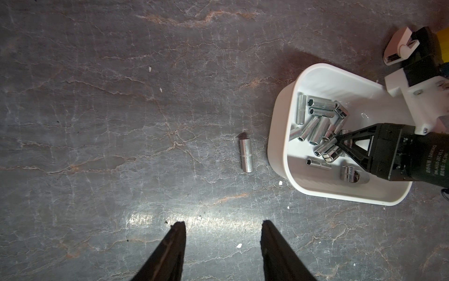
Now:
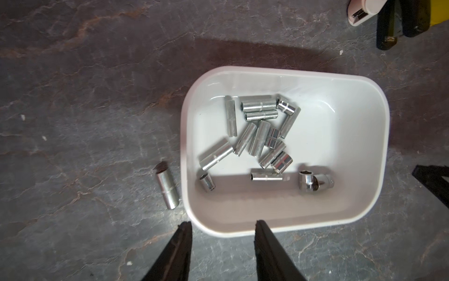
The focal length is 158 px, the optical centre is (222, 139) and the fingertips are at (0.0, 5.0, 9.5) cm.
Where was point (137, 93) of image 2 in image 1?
[237, 73]
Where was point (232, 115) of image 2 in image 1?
[303, 107]
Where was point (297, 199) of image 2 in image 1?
[339, 186]
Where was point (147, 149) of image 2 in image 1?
[235, 119]
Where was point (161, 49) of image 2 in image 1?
[260, 45]
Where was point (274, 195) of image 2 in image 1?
[322, 181]
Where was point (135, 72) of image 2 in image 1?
[238, 57]
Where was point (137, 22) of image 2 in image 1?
[247, 22]
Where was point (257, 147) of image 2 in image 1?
[317, 137]
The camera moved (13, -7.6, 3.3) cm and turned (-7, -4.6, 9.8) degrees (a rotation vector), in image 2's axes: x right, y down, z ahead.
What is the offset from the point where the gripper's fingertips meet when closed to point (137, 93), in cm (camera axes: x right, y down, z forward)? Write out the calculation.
Same point in image 1: (237, 73)
Lens distortion: small
Corrected for the turn = (237, 73) rotated by (7, 4.6, -9.8) degrees = (237, 46)
Parallax in x = 237 - 137 = 100 px
Pixels from centre = 237 - 222 = 15 px
Depth = (focal length * move right - pixels from centre * move ahead) / parallax = (158 * 13 - 15 * 3.3) / 100 = (2054 - 49.5) / 100 = 2004.5 / 100 = 20.0 cm
Right of the camera: about -10.8 cm
Down from the camera: about -5.4 cm
From the fingertips = (right, down, depth) - fingertips = (-10.8, -5.4, 20.0) - (0.0, 5.0, 9.5) = (-10.8, -10.4, 10.5) cm
Between the fingers? no
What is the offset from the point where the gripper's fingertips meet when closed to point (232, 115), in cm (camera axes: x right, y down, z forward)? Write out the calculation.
Same point in image 1: (303, 107)
Lens distortion: small
Corrected for the turn = (303, 107) rotated by (7, 4.6, -9.8) degrees = (314, 69)
Parallax in x = 314 - 232 = 82 px
Pixels from centre = 314 - 222 = 92 px
Depth = (focal length * move right - pixels from centre * move ahead) / parallax = (158 * 13 - 92 * 3.3) / 82 = (2054 - 303.6) / 82 = 1750.4 / 82 = 21.3 cm
Right of the camera: about 1.3 cm
Down from the camera: about -3.0 cm
From the fingertips = (right, down, depth) - fingertips = (1.3, -3.0, 21.3) - (0.0, 5.0, 9.5) = (1.3, -8.0, 11.8) cm
Between the fingers? no
